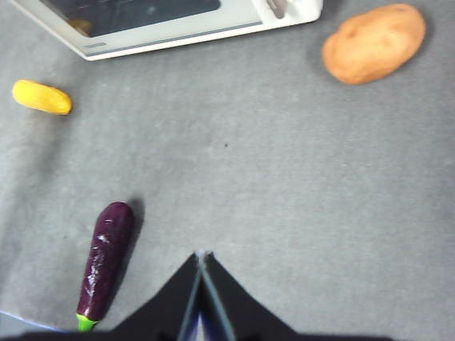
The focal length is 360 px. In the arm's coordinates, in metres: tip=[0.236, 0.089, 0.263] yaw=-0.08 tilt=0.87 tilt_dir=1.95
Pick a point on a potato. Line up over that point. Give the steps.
Potato: pixel (379, 39)
Spot straight below the gripper: (323, 309)
Error right in the image ≈ 0.086 m
Error up in the image ≈ 0.233 m
Image right, in the arm's axes = (cos(yaw), sin(yaw)) = (cos(-0.08), sin(-0.08)) = (0.997, -0.080)
Image up, in the arm's axes = (-sin(yaw), cos(yaw)) = (0.080, 0.997)
Move = error right × image right + error up × image up = 0.086 × (0.997, -0.080) + 0.233 × (0.080, 0.997) = (0.104, 0.225) m
Goal = tip + move = (0.236, 0.089) + (0.104, 0.225) = (0.340, 0.314) m
Distance to move = √(0.104² + 0.225²) = 0.248 m
Lined up before the move (within 0.02 m)? 0.248 ≥ 0.02, so no
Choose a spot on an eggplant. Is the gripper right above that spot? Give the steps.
Eggplant: pixel (115, 221)
Spot straight below the gripper: (323, 309)
Error right in the image ≈ -0.231 m
Error up in the image ≈ 0.105 m
Image right, in the arm's axes = (cos(yaw), sin(yaw)) = (cos(-0.08), sin(-0.08)) = (0.997, -0.080)
Image up, in the arm's axes = (-sin(yaw), cos(yaw)) = (0.080, 0.997)
Move = error right × image right + error up × image up = -0.231 × (0.997, -0.080) + 0.105 × (0.080, 0.997) = (-0.222, 0.123) m
Goal = tip + move = (0.236, 0.089) + (-0.222, 0.123) = (0.014, 0.212) m
Distance to move = √((-0.222)² + 0.123²) = 0.254 m
Lined up (within 0.02 m)? 0.254 ≥ 0.02, so no
